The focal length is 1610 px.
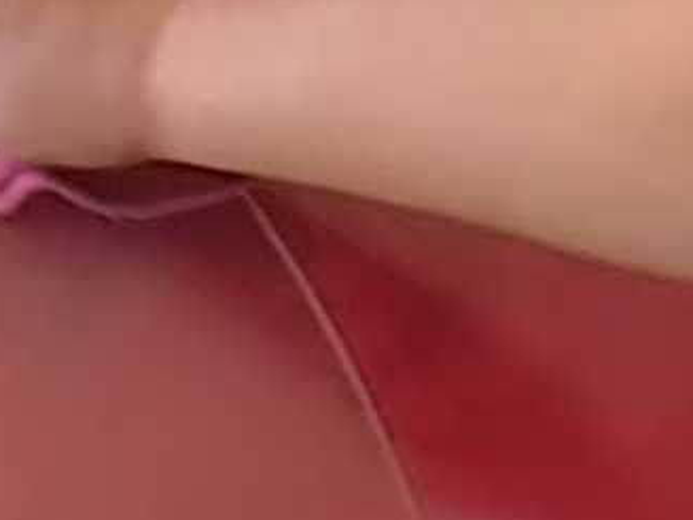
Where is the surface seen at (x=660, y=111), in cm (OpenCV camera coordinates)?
(7.3, -3.5, 38.7)

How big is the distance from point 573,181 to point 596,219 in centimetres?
1.3

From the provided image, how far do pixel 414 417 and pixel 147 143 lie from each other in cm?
14.2

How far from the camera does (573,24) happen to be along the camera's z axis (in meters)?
0.395

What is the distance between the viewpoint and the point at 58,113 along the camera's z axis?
0.514 metres

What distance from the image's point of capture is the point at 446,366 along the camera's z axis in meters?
0.593

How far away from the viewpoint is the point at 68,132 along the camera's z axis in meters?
0.515

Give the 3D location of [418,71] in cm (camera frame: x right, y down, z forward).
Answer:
(1.9, -4.9, 42.4)

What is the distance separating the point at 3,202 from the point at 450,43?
0.206 metres

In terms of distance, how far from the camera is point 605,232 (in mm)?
425

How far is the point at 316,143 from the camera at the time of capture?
1.494 ft

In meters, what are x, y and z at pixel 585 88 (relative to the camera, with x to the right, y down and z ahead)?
(0.057, -0.041, 0.394)

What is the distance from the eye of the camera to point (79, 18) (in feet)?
1.685

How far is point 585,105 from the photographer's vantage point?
0.397 meters

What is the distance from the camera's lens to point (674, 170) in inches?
15.70
